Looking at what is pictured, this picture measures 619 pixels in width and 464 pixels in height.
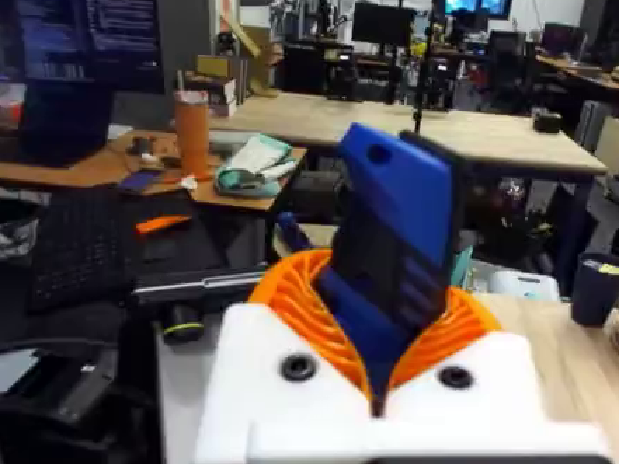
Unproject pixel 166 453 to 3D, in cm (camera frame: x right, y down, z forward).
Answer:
(-7.0, 10.9, 26.0)

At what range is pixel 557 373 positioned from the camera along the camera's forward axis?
0.675 metres

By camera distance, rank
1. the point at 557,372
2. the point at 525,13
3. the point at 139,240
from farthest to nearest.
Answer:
the point at 525,13
the point at 139,240
the point at 557,372

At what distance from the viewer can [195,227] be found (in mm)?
983

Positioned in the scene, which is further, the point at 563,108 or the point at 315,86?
the point at 563,108

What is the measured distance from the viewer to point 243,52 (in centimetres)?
307.8

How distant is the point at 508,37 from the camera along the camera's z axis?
5314 mm

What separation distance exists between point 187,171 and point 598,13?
5539 millimetres

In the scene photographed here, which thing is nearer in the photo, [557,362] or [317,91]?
[557,362]

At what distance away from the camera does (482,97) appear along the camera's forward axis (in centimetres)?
537.0

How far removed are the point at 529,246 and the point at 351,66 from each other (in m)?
1.560

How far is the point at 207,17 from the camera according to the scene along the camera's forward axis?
316.4cm

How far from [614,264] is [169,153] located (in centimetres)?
143.3

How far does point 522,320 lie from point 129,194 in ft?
2.682

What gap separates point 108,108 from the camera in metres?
1.879

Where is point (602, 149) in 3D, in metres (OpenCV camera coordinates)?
(2.436, -0.691, 4.051)

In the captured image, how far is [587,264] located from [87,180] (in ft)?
4.441

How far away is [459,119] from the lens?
2.910 m

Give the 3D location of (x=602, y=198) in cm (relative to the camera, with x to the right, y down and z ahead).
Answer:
(225.6, -26.0, 375.2)

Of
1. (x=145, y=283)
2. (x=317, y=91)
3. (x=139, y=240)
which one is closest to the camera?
(x=145, y=283)

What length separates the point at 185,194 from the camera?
3.708ft

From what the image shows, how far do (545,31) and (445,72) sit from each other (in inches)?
115.80

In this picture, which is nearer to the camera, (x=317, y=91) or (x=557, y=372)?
(x=557, y=372)
